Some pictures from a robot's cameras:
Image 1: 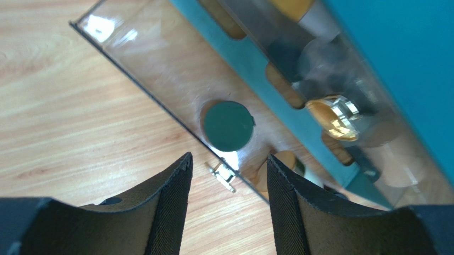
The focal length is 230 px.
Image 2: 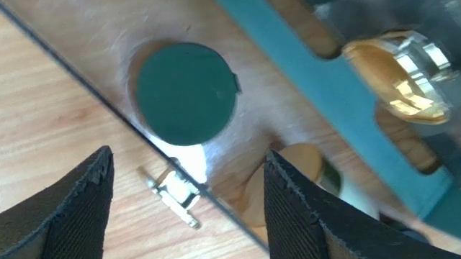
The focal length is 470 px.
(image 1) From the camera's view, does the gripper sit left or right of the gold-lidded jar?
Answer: left
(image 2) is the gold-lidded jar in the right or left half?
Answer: right
